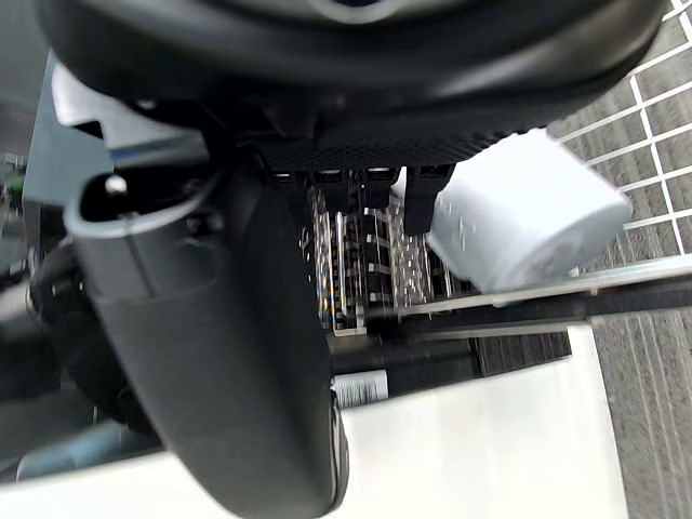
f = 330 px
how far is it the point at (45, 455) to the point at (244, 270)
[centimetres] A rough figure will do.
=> It comes to 14 cm.
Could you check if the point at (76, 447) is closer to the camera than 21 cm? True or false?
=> true
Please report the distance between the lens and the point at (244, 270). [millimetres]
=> The point at (244, 270) sits about 49 mm away.
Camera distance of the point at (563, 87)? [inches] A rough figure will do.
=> 2 in or so.
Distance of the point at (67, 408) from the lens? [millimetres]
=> Maybe 126 mm.
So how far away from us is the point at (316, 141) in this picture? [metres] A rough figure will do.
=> Depth: 0.06 m.
